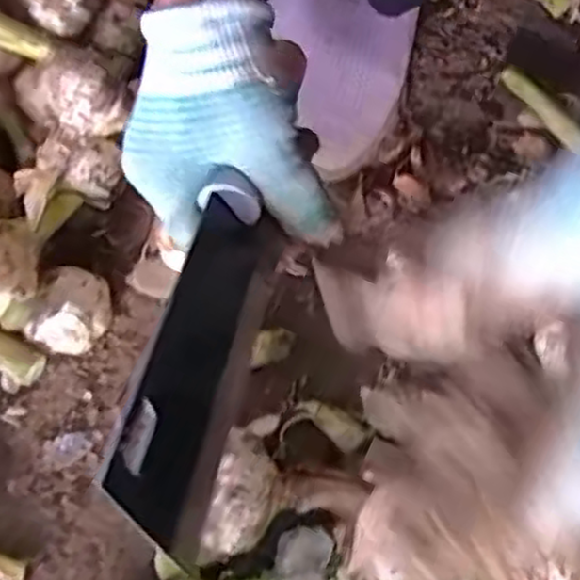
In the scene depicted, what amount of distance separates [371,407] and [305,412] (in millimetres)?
36

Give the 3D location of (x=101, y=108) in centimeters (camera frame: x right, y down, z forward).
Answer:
(-9.7, -9.5, 39.3)

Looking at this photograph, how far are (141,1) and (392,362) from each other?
10.16 inches

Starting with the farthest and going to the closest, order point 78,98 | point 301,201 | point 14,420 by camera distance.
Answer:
1. point 14,420
2. point 78,98
3. point 301,201

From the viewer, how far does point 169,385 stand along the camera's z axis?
25.8 centimetres

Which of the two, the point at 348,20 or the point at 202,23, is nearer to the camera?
the point at 202,23

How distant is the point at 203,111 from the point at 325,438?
197 millimetres

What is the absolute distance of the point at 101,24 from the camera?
43.8 cm

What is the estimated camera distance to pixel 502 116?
44.9cm

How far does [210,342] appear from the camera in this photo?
0.929ft

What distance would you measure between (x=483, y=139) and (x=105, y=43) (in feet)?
0.77

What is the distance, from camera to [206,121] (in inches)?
11.21

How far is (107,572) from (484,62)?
1.193ft

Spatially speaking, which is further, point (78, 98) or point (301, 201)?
point (78, 98)

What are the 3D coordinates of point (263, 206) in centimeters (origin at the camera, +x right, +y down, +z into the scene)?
(-1.0, -3.4, 30.6)

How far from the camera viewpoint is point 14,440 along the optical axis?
437 mm

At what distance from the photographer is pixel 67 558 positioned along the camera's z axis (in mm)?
422

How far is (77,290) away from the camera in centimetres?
42.1

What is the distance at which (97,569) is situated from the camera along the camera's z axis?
1.382 ft

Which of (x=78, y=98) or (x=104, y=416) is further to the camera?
(x=104, y=416)

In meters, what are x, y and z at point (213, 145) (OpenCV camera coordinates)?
(-0.029, -0.056, 0.290)

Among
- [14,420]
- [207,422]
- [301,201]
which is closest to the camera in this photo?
[207,422]

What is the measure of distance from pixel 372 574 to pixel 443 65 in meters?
0.30
